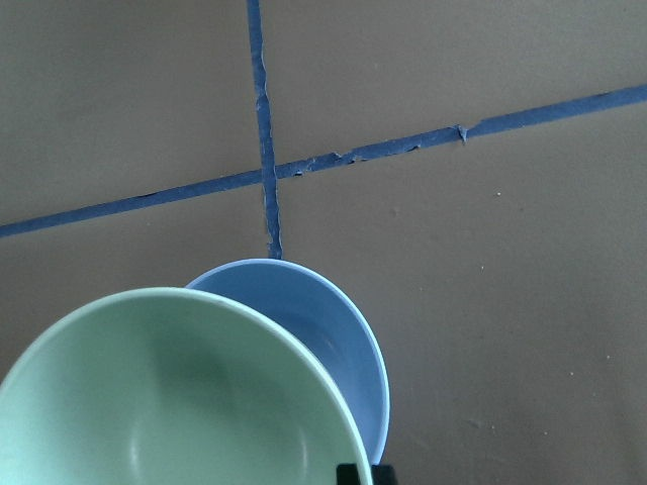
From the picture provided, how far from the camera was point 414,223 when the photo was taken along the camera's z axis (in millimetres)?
280

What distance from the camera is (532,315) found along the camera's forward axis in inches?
9.96

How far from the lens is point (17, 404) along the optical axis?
160 millimetres

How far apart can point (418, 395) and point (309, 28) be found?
0.252m

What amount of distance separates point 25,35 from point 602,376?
50.7 cm

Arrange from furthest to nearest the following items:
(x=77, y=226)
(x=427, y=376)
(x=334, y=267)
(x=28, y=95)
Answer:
(x=28, y=95), (x=77, y=226), (x=334, y=267), (x=427, y=376)

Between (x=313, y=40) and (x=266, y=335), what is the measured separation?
0.765 ft

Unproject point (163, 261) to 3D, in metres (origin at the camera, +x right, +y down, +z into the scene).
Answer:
(-0.112, 0.014, 0.325)

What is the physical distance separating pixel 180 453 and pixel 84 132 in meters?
0.282

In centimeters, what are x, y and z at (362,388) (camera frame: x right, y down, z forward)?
(2.1, 8.1, 25.7)

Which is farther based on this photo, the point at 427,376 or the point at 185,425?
the point at 427,376

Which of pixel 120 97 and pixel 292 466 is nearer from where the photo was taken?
pixel 292 466

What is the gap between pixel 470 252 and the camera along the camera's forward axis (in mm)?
268

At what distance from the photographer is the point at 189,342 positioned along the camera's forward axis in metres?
0.177

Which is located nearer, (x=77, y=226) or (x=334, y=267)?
(x=334, y=267)

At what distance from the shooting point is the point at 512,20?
287 mm

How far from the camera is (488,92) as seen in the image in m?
0.282

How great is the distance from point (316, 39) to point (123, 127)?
0.528ft

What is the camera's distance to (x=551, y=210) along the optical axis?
0.260 meters

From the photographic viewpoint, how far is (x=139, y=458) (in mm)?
185

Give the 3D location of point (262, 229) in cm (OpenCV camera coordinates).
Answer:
(-4.1, -0.7, 30.8)

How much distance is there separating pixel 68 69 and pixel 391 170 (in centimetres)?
29.0

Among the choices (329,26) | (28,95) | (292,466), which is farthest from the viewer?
(28,95)
